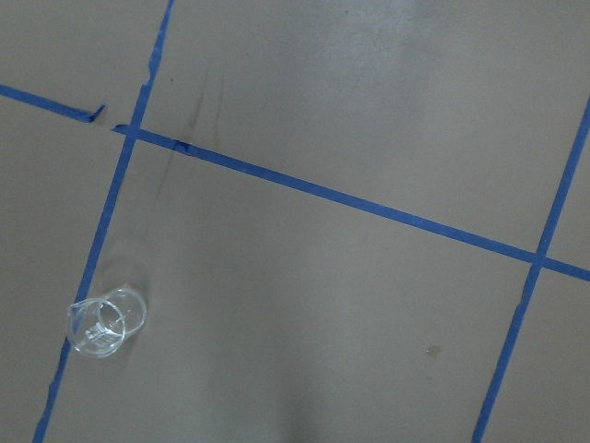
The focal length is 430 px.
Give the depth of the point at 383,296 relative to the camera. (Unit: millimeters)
405 millimetres.
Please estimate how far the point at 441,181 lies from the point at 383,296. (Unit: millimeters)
121 millimetres.
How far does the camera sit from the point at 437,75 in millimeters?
397 millimetres.
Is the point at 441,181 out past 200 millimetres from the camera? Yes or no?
Yes.
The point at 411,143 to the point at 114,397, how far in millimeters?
372 millimetres.
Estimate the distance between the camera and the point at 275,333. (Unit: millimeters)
407 millimetres.
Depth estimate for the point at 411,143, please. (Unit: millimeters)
400 millimetres.
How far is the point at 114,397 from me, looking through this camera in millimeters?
410 millimetres.
